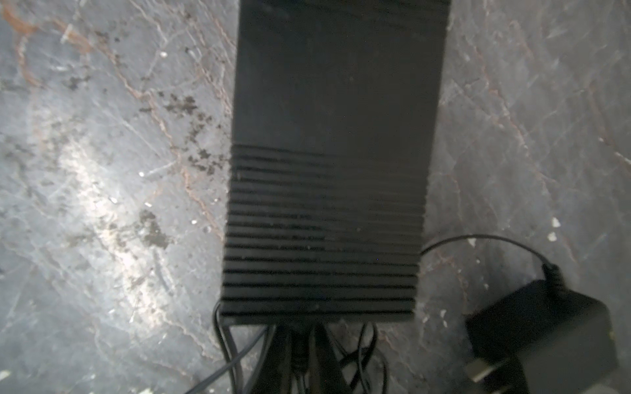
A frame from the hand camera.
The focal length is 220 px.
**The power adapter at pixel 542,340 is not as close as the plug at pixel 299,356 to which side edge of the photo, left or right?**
Left

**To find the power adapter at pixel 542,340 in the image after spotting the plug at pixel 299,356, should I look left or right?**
Right

